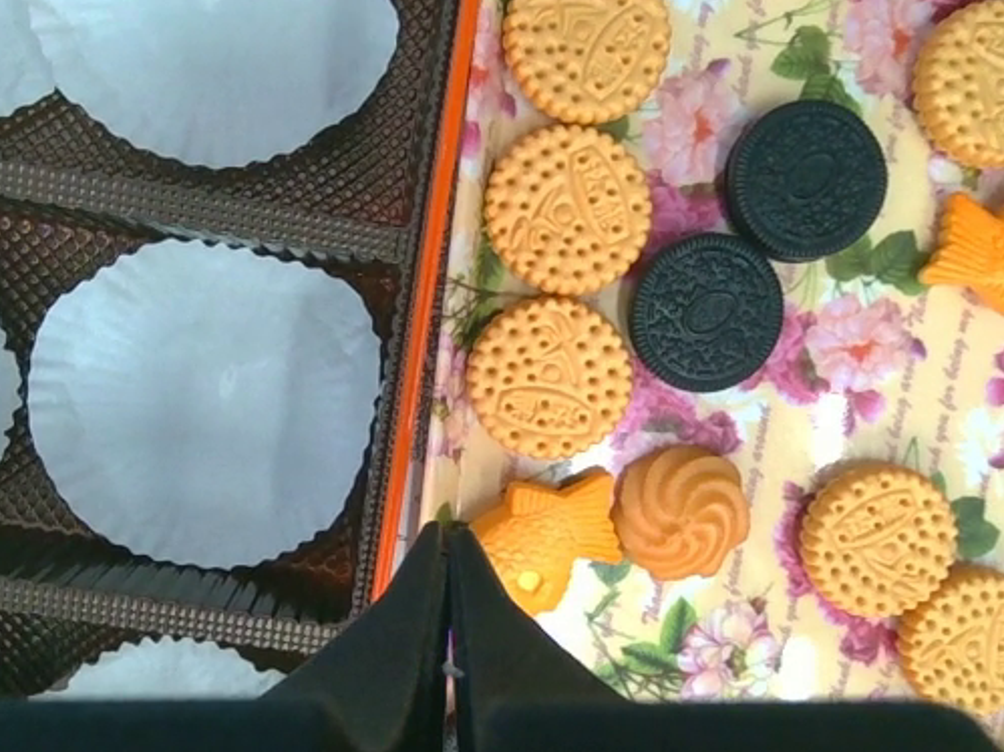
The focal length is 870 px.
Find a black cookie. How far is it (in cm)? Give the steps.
Location: (807, 163)
Edge pixels: (737, 226), (872, 136)
Apparent size = √((872 − 737)² + (226 − 136)²) = 162 px
Actual size ≈ 4.7 cm
Distance = focal length × actual size ÷ apparent size = 870 × 4.7 ÷ 162 = 25.2 cm
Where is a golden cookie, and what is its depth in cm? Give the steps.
Location: (588, 13)
Edge pixels: (504, 37), (668, 37)
Apparent size = 668 − 504 = 164 px
Actual size ≈ 4.7 cm
Distance = focal length × actual size ÷ apparent size = 870 × 4.7 ÷ 164 = 24.9 cm
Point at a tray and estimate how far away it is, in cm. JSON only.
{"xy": [978, 395], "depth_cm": 27.3}
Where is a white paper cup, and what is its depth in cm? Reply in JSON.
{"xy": [202, 368], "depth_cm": 25.5}
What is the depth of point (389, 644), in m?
0.09
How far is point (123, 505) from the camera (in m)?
0.25
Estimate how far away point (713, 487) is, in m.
0.26
